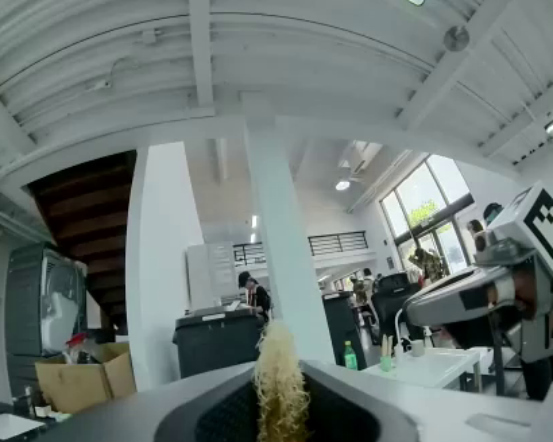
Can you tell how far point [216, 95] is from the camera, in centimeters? about 155.0 centimeters
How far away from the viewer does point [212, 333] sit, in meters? about 1.028 meters
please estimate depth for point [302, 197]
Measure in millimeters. about 6793 millimeters
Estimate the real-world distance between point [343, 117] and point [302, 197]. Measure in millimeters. about 5071 millimeters
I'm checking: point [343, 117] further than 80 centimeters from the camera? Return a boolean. true
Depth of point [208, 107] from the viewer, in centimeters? about 143.5 centimeters
